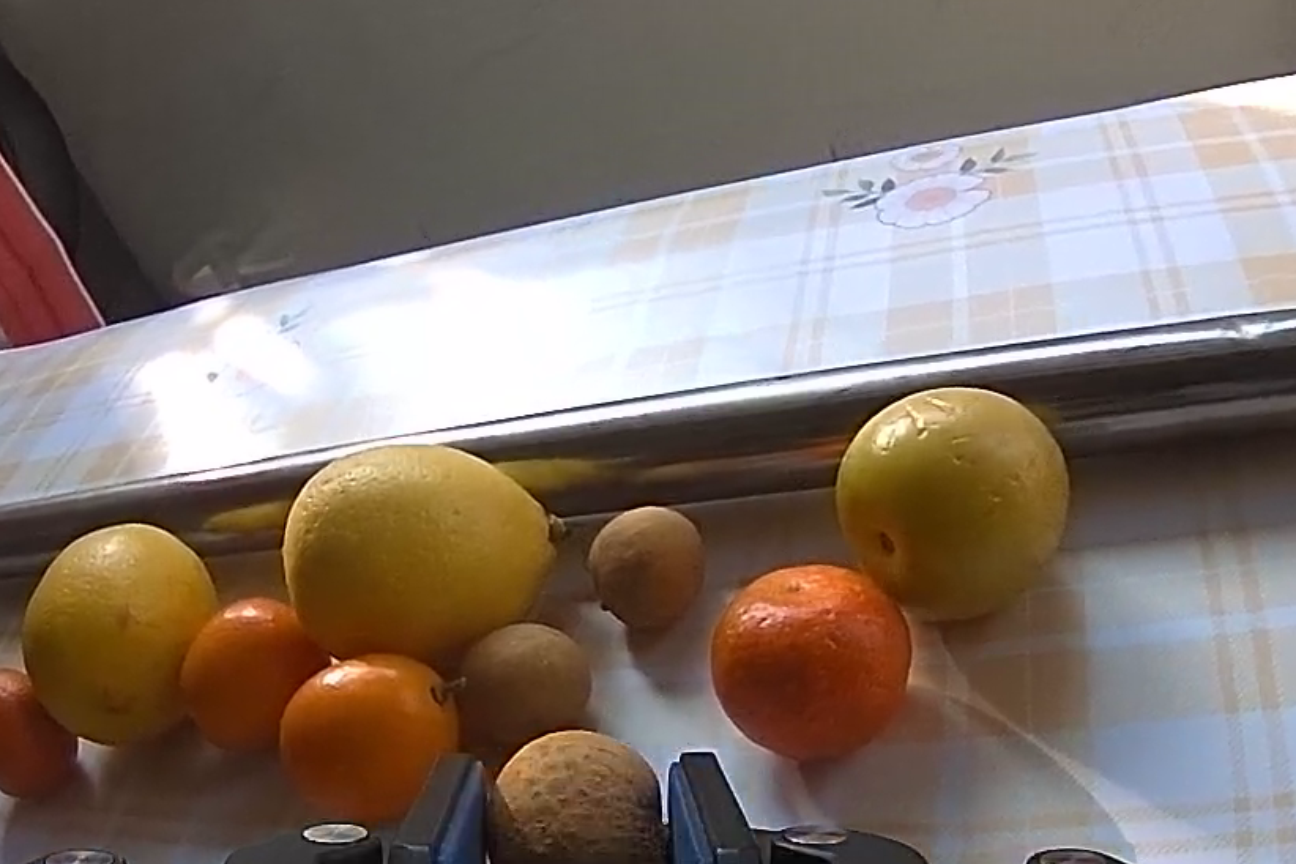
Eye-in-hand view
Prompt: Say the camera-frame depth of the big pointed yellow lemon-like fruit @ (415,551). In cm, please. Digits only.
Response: 25.7

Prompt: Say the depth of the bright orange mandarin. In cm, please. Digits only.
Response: 21.1

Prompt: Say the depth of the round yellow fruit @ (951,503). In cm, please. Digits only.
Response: 21.7

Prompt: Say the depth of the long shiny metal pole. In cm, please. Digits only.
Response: 22.6

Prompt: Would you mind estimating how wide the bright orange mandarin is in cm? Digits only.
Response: 3.9

